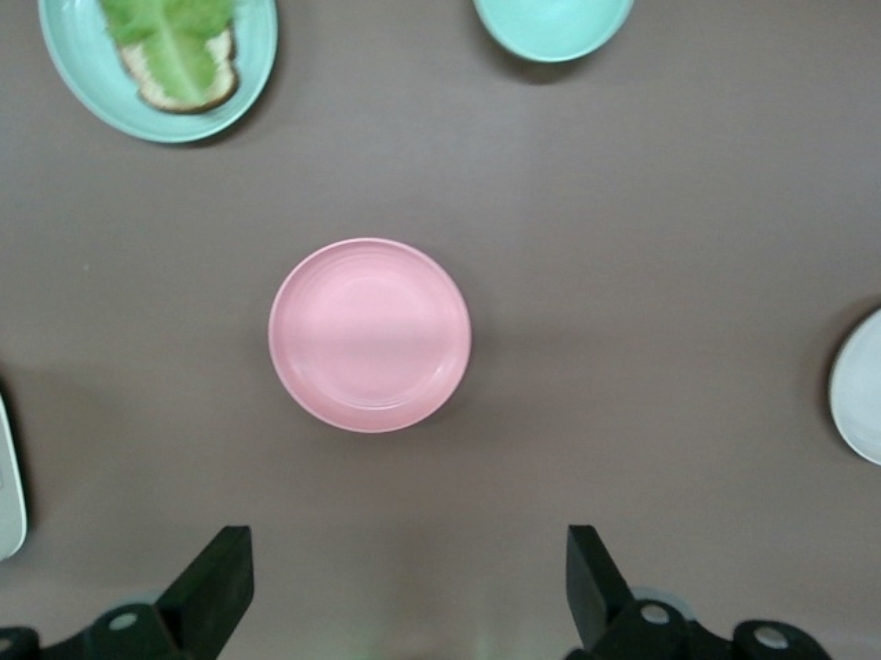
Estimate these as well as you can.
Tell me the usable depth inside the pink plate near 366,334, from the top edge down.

0.8 in

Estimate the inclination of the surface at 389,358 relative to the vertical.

89 deg

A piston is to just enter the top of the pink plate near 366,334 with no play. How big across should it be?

7.4 in

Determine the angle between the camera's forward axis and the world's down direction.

13 deg

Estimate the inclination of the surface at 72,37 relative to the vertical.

66 deg

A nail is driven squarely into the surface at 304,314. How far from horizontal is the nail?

68 deg

